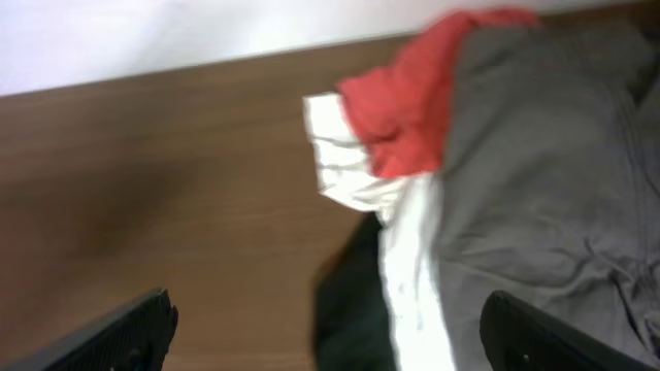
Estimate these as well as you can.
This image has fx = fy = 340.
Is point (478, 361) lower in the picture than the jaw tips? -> yes
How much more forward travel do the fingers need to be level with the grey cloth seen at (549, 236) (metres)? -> 0.20
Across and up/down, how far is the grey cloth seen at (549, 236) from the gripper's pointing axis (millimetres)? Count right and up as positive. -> [209, -104]
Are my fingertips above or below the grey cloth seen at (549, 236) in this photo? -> below
